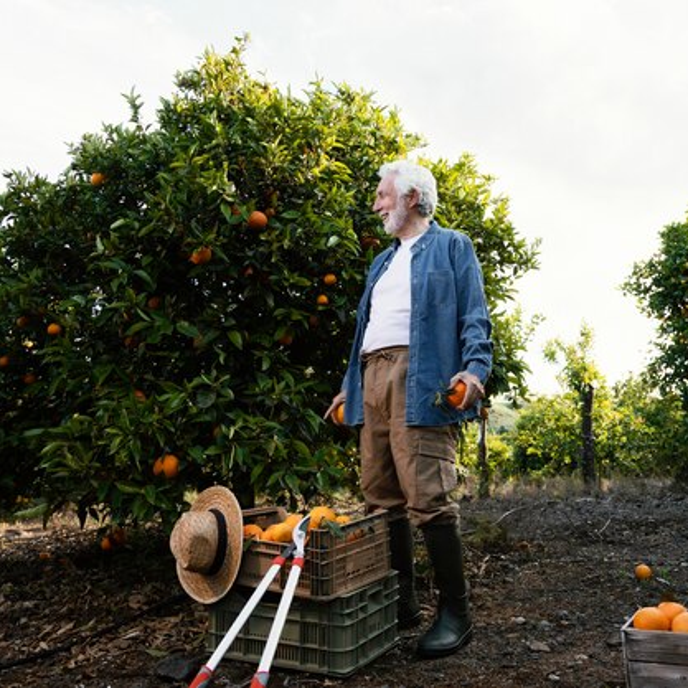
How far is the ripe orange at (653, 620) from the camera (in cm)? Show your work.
Edges: (631, 619), (669, 619)
Physical size ≈ 13.7 cm
Apparent size = 669 - 631 = 38 px
Focal length ≈ 750 px
Distance from the camera = focal length · physical size / apparent size = 750 · 13.7 / 38 = 270.4 cm
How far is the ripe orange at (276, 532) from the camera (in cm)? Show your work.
Edges: (263, 533), (292, 533)
Physical size ≈ 12.3 cm
Apparent size = 292 - 263 = 29 px
Distance from the camera = focal length · physical size / apparent size = 750 · 12.3 / 29 = 318.1 cm
